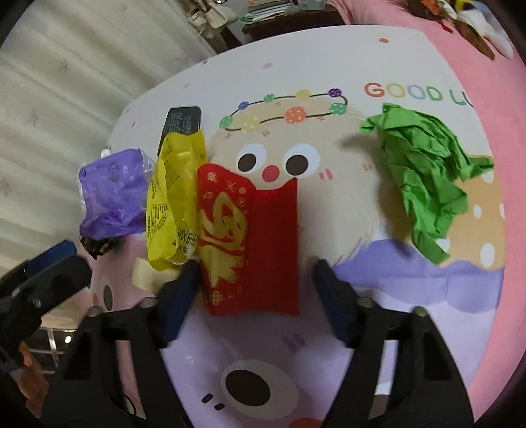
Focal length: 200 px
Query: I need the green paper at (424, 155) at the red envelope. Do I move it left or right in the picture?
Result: Left
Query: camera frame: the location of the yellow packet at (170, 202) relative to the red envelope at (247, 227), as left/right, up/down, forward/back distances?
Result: 0.046 m to the left; 0.016 m up; 0.019 m back
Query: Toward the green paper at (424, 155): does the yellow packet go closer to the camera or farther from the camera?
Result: Closer
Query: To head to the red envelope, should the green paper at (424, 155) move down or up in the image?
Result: Down
